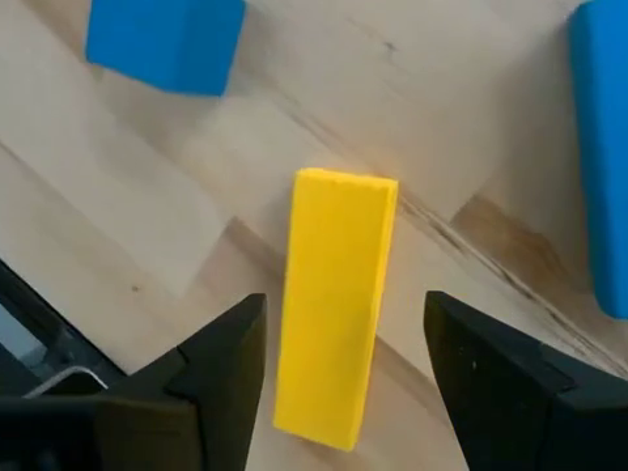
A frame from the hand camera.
What's the fingertip-to-target distance if the target is the yellow block at [344, 203]? Don't use digits.
Three centimetres
Given the gripper's current pointing direction, how far ahead of the fingertips is the blue block at [164, 41]? Don't use digits.
Three centimetres
How far must the end effector travel sideways and vertically to aim directly at the blue block at [164, 41]? Don't use digits.
Left by five centimetres, up by seven centimetres
